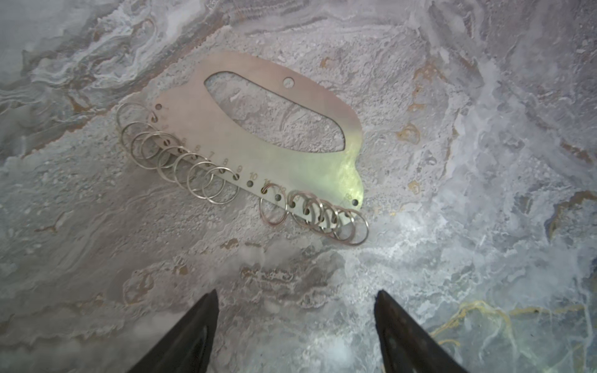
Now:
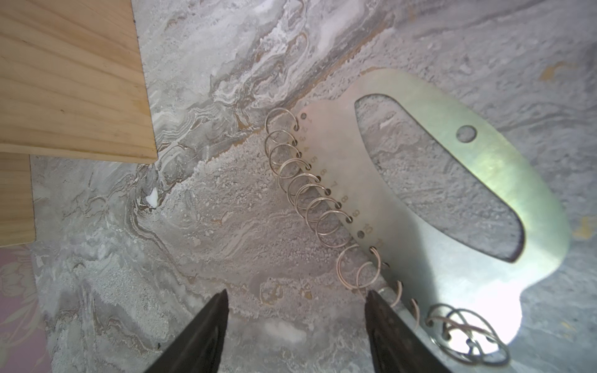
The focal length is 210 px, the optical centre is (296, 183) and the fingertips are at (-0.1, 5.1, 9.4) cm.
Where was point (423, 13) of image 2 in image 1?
[249, 18]
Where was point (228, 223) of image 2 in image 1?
[66, 226]
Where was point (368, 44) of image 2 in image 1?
[212, 36]
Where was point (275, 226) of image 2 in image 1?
[135, 211]
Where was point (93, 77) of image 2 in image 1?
out of view
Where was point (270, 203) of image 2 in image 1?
[126, 187]
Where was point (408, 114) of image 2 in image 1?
[249, 81]
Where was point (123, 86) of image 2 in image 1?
out of view
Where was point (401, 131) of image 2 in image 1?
[246, 103]
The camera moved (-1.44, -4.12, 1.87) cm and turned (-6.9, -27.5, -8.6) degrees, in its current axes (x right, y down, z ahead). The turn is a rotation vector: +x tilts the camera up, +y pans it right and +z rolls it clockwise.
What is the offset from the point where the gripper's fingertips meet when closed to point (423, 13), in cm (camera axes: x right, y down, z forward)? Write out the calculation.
Match in image 1: (249, 18)
Lens distortion: small, but non-square pixels can throw off triangulation
Depth: about 11.1 cm
Right of the camera: about 6.8 cm
Down from the camera: about -8.4 cm
From the fingertips = (right, down, depth) - fingertips = (6.8, -8.4, 11.1) - (-0.1, 5.1, 9.4) = (6.9, -13.5, 1.7) cm
Between the fingers? no
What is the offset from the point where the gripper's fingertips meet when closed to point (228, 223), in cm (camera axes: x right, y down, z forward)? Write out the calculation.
Match in image 1: (66, 226)
Lens distortion: small
Without the rotation = (66, 226) rotated by (6.9, 27.5, 8.6) degrees = (219, 173)
Shift in y = 173 - 223 = -50 px
Pixels from centre = 173 - 183 = -10 px
Depth = (focal length * move down - pixels from centre * move ahead) / shift = (210 * (-4.12) - (-10) * 1.87) / (-50) = (-865.2 - (-18.7)) / (-50) = -846.5 / (-50) = 16.9 cm
Right of the camera = (x - centre x) * depth / focal length = (228 - 296) * 16.9 / 210 = -5.5 cm
Down from the camera = (y - centre y) * depth / focal length = (223 - 183) * 16.9 / 210 = 3.2 cm
From the fingertips = (right, down, depth) - fingertips = (-5.5, 3.2, 16.9) - (-0.1, 5.1, 9.4) = (-5.4, -1.9, 7.5) cm
Between the fingers? no
